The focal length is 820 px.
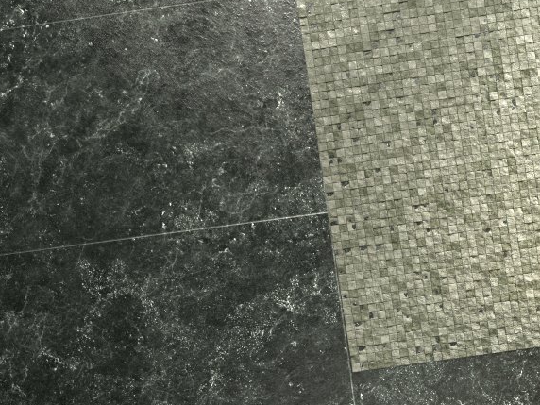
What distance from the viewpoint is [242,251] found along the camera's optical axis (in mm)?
2081

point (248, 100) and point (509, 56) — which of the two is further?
point (248, 100)

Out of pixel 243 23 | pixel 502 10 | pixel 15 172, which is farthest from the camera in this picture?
pixel 15 172

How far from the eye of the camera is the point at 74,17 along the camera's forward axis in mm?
2136

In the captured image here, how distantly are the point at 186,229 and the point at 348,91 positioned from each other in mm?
530

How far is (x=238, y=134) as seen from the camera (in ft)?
6.78

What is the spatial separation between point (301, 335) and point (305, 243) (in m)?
0.23

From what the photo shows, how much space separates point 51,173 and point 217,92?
0.46 metres

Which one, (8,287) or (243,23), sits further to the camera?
(8,287)

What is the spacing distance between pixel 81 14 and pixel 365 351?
1082mm

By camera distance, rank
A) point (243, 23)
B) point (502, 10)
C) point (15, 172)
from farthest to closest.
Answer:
1. point (15, 172)
2. point (243, 23)
3. point (502, 10)

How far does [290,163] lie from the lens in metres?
2.05

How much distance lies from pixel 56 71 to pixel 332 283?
0.86 metres

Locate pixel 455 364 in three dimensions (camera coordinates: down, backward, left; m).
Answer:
(0.40, -1.99, -0.45)

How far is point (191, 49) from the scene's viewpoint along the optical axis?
2.08 m

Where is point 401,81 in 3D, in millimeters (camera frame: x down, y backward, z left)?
(-293, -1978, -318)

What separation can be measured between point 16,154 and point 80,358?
53cm

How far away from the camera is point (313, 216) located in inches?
80.3

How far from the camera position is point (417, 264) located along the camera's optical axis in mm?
1993

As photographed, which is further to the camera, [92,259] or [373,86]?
[92,259]

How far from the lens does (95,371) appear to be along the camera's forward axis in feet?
7.13

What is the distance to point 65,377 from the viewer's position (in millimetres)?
2189

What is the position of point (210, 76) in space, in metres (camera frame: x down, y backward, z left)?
(-0.31, -2.08, 0.14)
